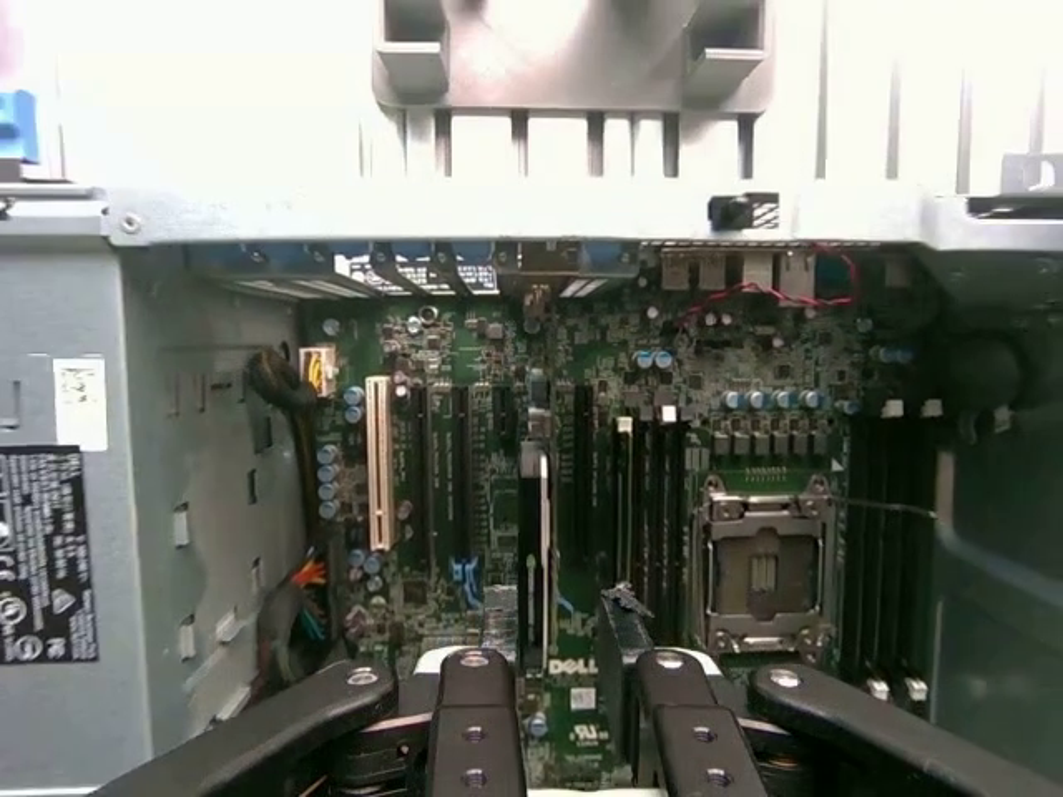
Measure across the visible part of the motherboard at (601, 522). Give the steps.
Real size ≈ 26.0 cm
Opposite edges: (348, 560), (845, 486)
Size in the image = √((845 - 348)² + (560 - 486)²) = 502 px
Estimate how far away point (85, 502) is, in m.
0.185
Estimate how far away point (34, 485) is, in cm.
18.4
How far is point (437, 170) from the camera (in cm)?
33.9
